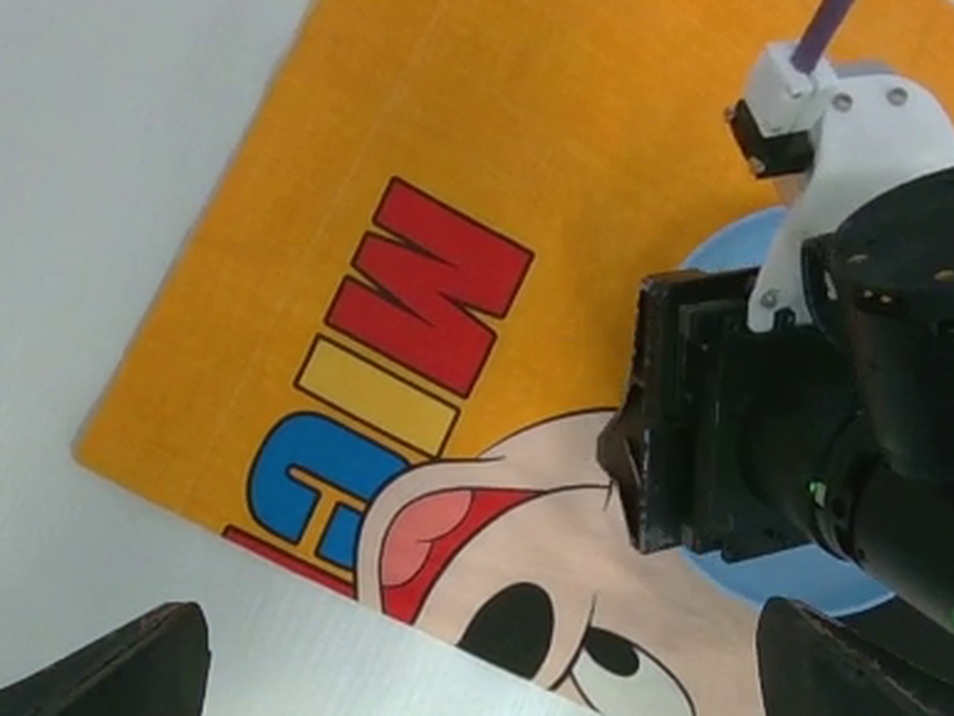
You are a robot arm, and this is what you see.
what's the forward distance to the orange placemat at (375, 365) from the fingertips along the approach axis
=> Roughly 24.9 centimeters ahead of the tips.
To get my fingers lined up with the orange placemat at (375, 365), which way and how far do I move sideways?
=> That's 4.8 centimeters left.
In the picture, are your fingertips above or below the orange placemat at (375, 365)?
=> In the picture, the fingertips are below the orange placemat at (375, 365).
